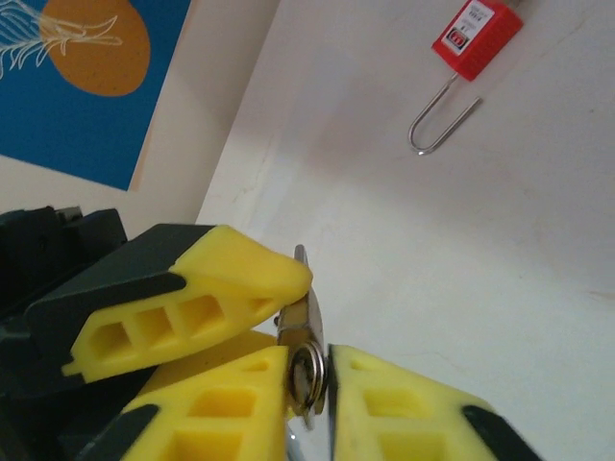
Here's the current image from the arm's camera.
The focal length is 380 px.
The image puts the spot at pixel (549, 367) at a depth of 18 cm.
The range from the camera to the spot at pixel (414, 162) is 29 cm.
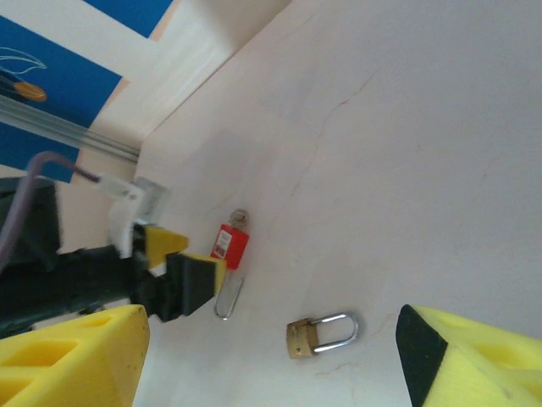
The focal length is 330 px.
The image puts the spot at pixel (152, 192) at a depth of 32 cm.
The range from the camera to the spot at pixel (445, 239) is 23 cm.
